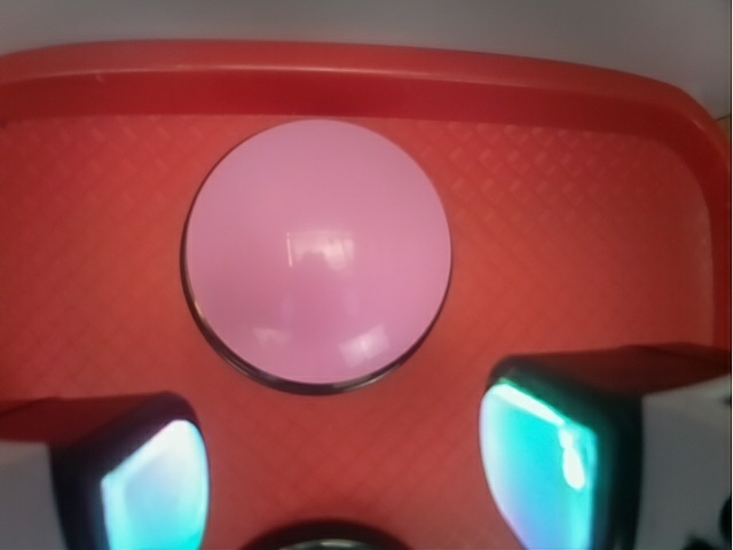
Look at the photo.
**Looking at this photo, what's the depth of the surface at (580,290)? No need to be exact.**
15 cm

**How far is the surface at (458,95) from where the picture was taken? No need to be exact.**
13 cm

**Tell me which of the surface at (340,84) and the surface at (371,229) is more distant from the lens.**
the surface at (340,84)

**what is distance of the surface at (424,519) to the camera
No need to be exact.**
14 cm

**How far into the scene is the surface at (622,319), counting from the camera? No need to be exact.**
15 cm

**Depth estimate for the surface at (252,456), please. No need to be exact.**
13 cm

